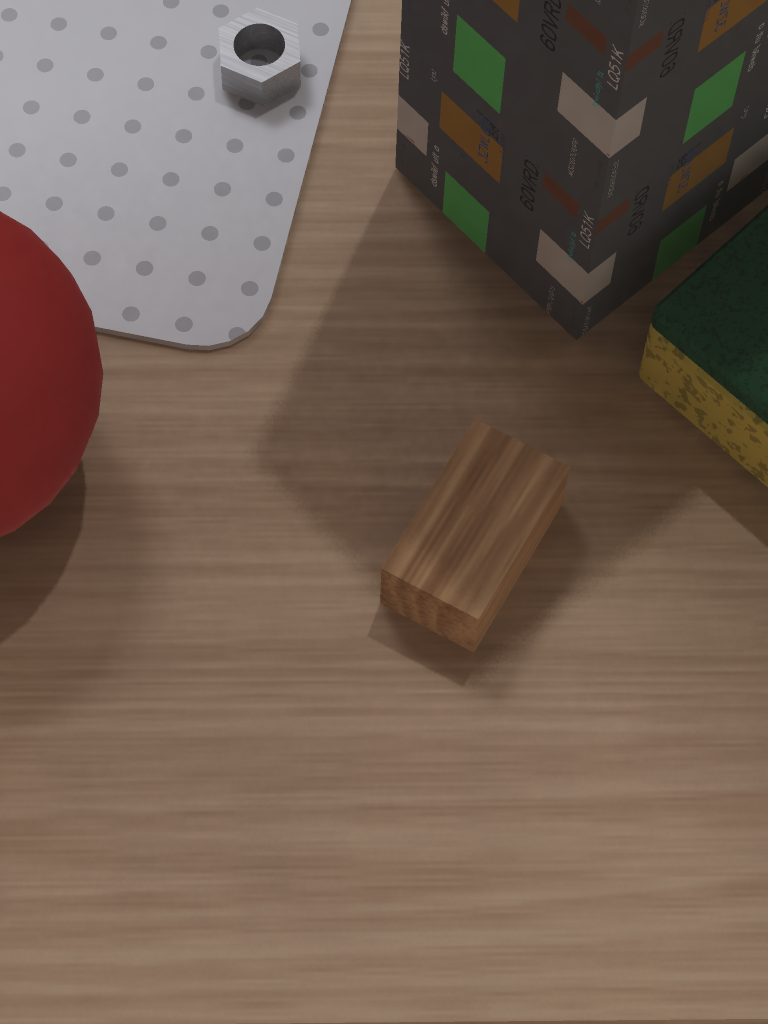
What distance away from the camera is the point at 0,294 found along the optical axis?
499 mm

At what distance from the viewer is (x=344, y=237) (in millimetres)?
585

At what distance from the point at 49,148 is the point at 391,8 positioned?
0.308 ft

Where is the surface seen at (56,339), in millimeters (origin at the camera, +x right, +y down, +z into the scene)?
(-68, -36, 505)

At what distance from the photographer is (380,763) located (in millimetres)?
528

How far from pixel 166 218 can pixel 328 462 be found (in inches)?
2.94

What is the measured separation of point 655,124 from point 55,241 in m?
0.153

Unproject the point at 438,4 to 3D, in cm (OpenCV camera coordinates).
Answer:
(1.2, -10.8, 52.2)

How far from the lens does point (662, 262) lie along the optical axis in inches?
22.68

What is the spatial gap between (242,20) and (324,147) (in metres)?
0.037

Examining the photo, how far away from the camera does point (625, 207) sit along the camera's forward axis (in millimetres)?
532

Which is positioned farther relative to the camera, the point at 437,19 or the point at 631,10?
the point at 437,19

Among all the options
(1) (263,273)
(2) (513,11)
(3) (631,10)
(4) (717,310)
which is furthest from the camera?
(1) (263,273)

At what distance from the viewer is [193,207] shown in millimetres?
585

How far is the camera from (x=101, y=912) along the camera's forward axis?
0.513 m

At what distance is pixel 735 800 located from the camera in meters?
0.526

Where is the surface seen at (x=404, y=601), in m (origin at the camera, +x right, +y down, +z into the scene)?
(0.004, 0.020, 0.536)

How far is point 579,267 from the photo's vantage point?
21.55 inches

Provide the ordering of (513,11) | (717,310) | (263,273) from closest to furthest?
1. (513,11)
2. (717,310)
3. (263,273)

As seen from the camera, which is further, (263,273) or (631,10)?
(263,273)

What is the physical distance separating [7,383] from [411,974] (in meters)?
0.147

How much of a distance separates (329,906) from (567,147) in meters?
0.167

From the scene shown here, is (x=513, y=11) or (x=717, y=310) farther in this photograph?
(x=717, y=310)
